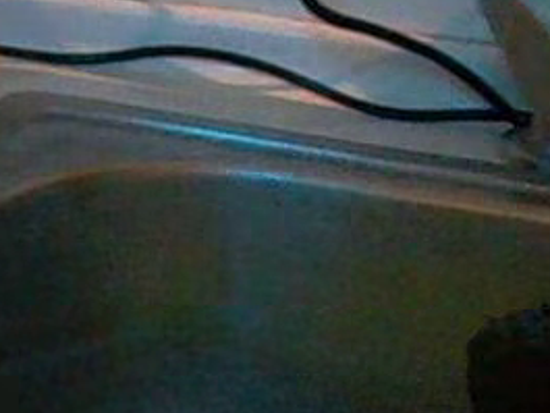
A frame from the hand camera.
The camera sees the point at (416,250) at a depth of 0.368 m.
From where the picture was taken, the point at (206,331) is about 0.387 m away.
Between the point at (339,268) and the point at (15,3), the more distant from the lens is the point at (15,3).
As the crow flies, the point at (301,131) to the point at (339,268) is 0.072 m.
